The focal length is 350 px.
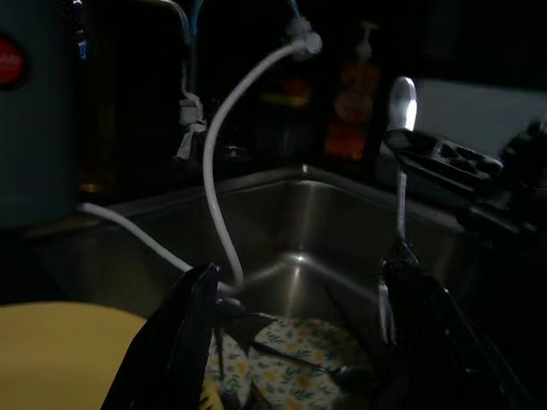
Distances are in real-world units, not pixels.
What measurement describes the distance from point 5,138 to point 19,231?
3.81 inches

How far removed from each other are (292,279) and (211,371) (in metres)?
0.25

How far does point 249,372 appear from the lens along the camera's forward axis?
483 millimetres

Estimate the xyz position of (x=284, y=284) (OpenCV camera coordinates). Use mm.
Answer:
(14, 155, 656)

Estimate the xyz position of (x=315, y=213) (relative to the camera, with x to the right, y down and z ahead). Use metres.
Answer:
(0.075, 0.021, 0.670)

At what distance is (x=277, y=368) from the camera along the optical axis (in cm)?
49.7

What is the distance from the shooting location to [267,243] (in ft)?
2.13

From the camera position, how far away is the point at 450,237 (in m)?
0.56

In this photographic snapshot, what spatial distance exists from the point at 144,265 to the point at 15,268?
0.17 metres

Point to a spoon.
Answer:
(402, 107)

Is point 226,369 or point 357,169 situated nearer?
point 226,369

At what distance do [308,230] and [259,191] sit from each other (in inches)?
5.40

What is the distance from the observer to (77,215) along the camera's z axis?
399 mm

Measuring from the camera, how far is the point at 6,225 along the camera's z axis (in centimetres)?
33.0

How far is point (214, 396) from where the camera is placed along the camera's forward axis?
0.593 feet

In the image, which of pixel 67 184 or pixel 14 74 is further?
pixel 67 184

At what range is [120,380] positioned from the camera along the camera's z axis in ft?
0.21
